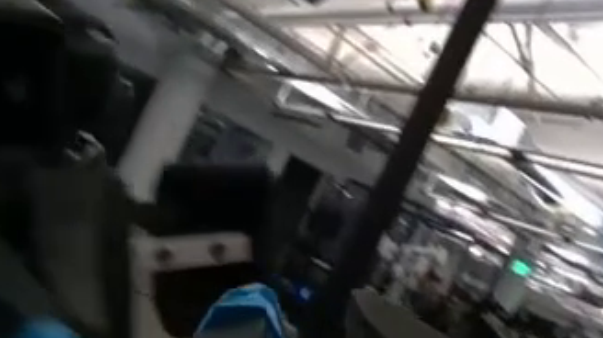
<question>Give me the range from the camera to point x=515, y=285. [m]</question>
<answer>Close to 5.262 metres.</answer>
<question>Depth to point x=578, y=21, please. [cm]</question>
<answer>About 341.5 centimetres from the camera.</answer>
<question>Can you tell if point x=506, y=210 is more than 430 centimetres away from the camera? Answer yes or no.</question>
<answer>Yes</answer>
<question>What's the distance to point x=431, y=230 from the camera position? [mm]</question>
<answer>Roughly 5458 millimetres from the viewpoint.</answer>
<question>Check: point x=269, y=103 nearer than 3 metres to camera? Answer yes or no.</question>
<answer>No</answer>
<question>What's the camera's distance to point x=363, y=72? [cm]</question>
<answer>I'd say 541.6 centimetres.</answer>
